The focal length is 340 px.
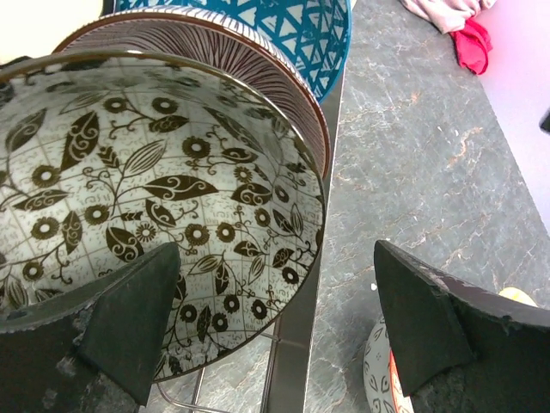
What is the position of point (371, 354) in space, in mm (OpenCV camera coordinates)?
(61, 98, 220)

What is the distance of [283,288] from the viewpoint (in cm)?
14.3

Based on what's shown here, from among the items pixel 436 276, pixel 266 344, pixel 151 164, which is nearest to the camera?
pixel 436 276

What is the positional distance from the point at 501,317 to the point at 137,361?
97 millimetres

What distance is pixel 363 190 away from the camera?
1.077 ft

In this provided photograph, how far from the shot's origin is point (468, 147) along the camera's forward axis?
502 mm

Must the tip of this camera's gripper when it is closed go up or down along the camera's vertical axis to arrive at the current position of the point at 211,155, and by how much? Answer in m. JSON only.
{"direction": "up", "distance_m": 0.040}

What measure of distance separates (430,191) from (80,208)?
37.1cm

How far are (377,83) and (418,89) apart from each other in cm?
9.5

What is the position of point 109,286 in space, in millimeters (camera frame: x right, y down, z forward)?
(-48, 23, 95)

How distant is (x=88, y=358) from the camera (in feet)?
0.246

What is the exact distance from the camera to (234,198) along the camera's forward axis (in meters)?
0.146

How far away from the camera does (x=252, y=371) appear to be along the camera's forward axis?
0.684 ft

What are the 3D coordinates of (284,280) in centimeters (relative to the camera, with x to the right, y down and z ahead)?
(0.2, 3.2, 14.3)

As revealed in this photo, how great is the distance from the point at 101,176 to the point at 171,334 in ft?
0.233

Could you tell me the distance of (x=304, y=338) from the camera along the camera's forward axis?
0.777 feet

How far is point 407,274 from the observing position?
106 mm

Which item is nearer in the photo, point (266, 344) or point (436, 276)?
point (436, 276)

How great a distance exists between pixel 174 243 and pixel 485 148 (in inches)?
21.94

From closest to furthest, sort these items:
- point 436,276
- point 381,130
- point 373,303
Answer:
point 436,276 < point 373,303 < point 381,130

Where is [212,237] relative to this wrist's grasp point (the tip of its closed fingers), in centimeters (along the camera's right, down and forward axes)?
(-2.8, -0.5, 0.2)

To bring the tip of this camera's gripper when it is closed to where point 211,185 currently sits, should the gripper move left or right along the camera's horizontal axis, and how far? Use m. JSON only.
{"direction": "left", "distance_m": 0.027}

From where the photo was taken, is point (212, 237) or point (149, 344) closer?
point (149, 344)

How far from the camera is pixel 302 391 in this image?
8.77 inches

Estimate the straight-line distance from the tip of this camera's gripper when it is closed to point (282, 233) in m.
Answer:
0.010

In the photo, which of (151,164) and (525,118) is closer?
(151,164)

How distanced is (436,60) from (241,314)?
562mm
